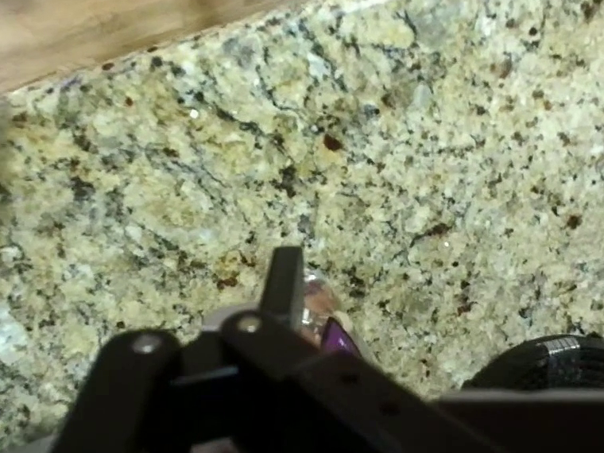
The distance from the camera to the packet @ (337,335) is 12 inches.
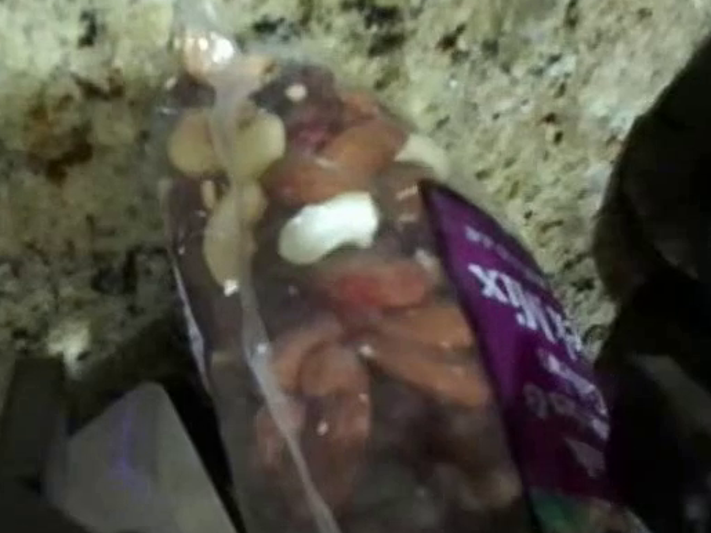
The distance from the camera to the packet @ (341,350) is 7 inches.
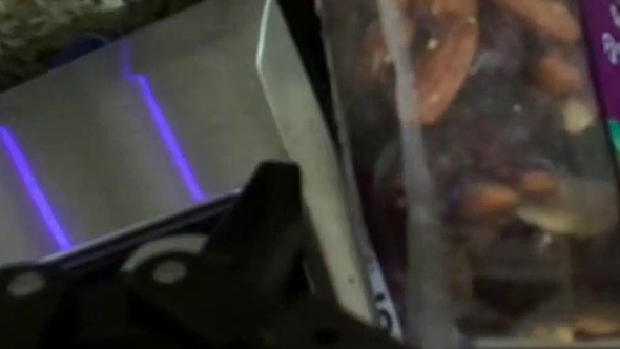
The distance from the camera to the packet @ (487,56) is 5 inches.
